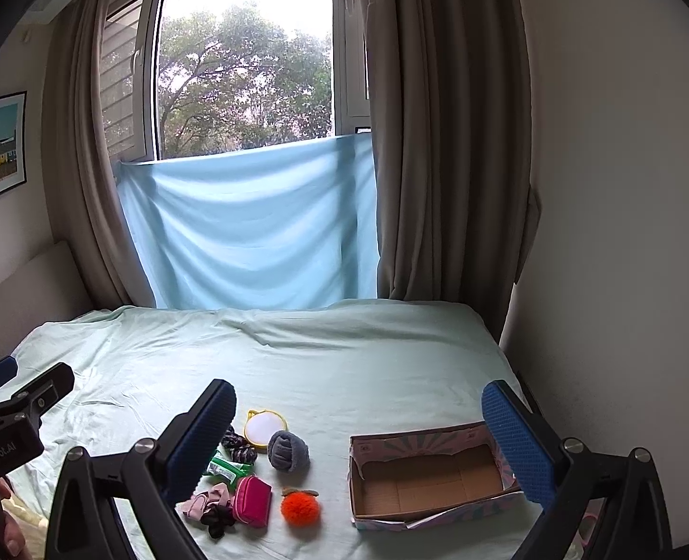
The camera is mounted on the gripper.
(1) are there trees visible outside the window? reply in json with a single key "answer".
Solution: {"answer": "yes"}
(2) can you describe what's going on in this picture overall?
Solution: it's a view over a bed with a pale sheet, with black gripper arms with blue pads reaching in from the bottom. a small pile of odds and ends sits on the bed near an open, empty cardboard box. behind it there's a window with trees outside, brown curtains on the sides and a light blue cloth hung across the lower part.
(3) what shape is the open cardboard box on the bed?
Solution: rectangular
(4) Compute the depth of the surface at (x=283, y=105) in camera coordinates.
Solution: ~1029 millimetres
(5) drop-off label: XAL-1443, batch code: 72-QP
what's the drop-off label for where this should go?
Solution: XAL-1443
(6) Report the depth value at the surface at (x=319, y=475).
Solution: ~506 millimetres
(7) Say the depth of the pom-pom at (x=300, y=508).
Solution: ~396 millimetres
